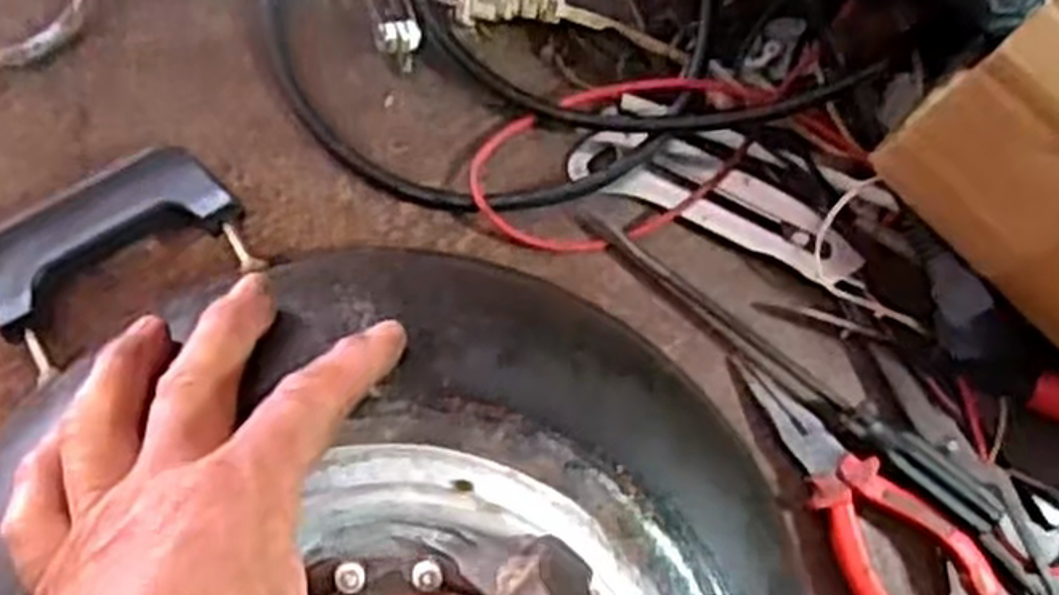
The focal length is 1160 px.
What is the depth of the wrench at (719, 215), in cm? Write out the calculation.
Edge pixels: (581, 143), (863, 266)
True size across the line of sight ≈ 13.3 cm
Apparent size = √((863 - 581)² + (266 - 143)²) = 308 px
Depth = focal length · true size / apparent size = 1160 · 13.3 / 308 = 50.1 cm
